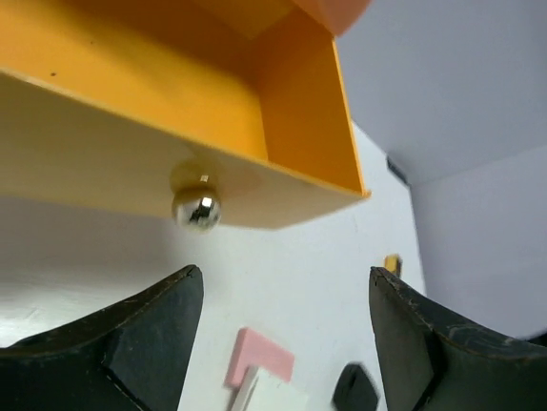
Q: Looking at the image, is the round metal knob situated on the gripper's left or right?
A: left
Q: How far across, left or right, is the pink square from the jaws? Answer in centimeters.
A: left: 3.5 cm
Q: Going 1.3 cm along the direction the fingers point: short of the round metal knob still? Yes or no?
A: yes
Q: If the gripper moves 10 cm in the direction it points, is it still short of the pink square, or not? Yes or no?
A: no
